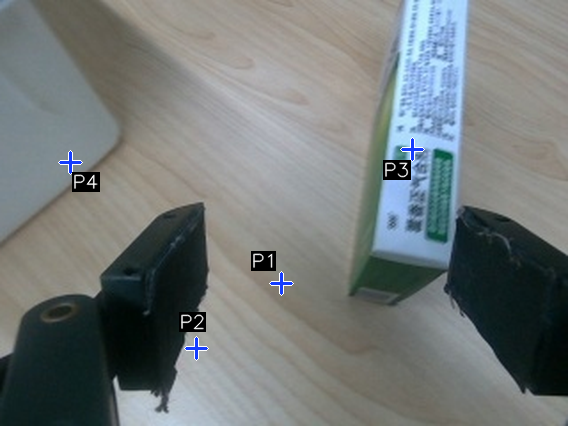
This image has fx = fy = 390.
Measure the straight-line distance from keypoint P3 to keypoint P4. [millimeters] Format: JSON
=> {"result_mm": 194}
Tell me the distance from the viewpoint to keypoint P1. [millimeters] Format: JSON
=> {"result_mm": 221}
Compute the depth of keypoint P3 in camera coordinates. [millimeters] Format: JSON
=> {"result_mm": 144}
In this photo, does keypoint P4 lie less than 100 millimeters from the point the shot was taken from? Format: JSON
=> {"result": false}
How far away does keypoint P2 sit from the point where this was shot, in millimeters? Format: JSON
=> {"result_mm": 211}
